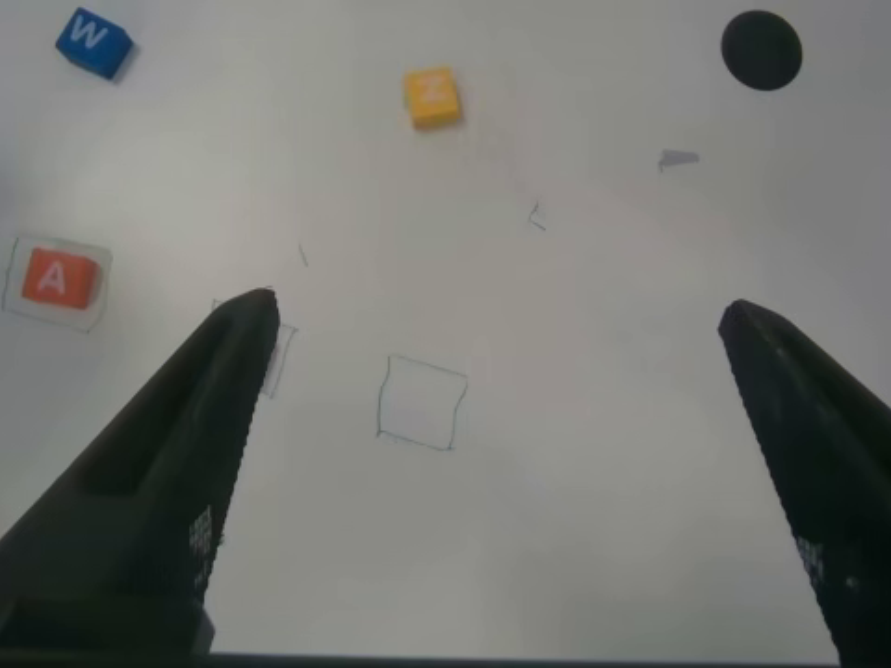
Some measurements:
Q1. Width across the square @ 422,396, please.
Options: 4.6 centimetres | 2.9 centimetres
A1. 4.6 centimetres

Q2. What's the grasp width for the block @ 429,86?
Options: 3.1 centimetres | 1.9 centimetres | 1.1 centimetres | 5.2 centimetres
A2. 3.1 centimetres

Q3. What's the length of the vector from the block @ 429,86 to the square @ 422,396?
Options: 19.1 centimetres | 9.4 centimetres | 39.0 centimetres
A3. 19.1 centimetres

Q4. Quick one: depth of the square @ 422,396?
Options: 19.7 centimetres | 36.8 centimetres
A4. 36.8 centimetres

